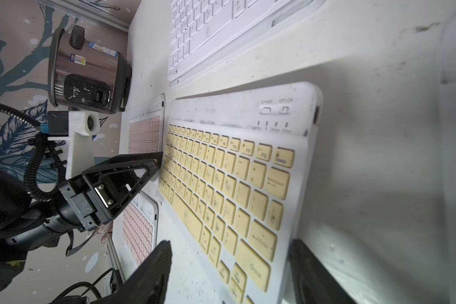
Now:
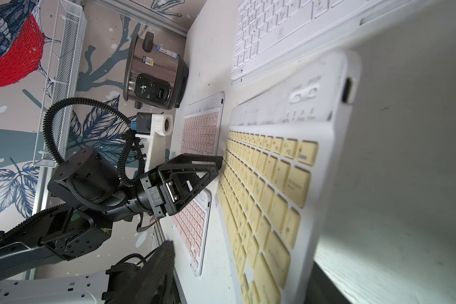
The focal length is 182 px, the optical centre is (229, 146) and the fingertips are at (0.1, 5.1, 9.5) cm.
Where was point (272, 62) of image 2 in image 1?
[203, 62]
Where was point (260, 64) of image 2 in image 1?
[193, 64]
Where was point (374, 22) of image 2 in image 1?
[284, 24]
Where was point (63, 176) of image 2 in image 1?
out of view
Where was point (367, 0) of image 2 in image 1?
[274, 1]
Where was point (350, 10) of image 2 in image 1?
[263, 10]
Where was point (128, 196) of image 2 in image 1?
[46, 213]
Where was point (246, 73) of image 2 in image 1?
[181, 74]
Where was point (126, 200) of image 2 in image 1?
[44, 219]
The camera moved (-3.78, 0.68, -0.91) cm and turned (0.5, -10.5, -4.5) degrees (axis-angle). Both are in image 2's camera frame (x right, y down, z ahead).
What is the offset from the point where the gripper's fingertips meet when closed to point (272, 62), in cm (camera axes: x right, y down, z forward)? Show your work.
Match in image 1: (203, 62)
Lens distortion: small
With the camera's turn undone = (203, 62) rotated by (-0.5, 10.5, 4.5) degrees = (243, 64)
Disparity in x = 243 - 272 = -29 px
Pixels from centre = 243 - 229 = 14 px
Depth = (focal length · move right - pixels from centre · move ahead) / disparity = (182 · (-3.78) - 14 · (-0.91)) / (-29) = (-687.96 - (-12.74)) / (-29) = -675.22 / (-29) = 23.3 cm
Right of the camera ≈ 5.6 cm
Down from the camera ≈ -10.1 cm
From the fingertips = (right, down, depth) - fingertips = (5.6, -10.1, 23.3) - (0.1, 5.1, 9.5) = (5.5, -15.2, 13.8) cm
Between the fingers? no
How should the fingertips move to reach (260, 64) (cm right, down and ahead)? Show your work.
Match in image 1: (193, 64)
Lens distortion: small
With the camera's turn undone = (193, 64) rotated by (-0.5, 10.5, 4.5) degrees = (233, 66)
Disparity in x = 233 - 260 = -27 px
Pixels from centre = 233 - 229 = 4 px
Depth = (focal length · move right - pixels from centre · move ahead) / disparity = (182 · (-3.78) - 4 · (-0.91)) / (-27) = (-687.96 - (-3.64)) / (-27) = -684.32 / (-27) = 25.3 cm
Right of the camera ≈ 4.3 cm
Down from the camera ≈ -10.6 cm
From the fingertips = (right, down, depth) - fingertips = (4.3, -10.6, 25.3) - (0.1, 5.1, 9.5) = (4.2, -15.7, 15.8) cm
Between the fingers? no
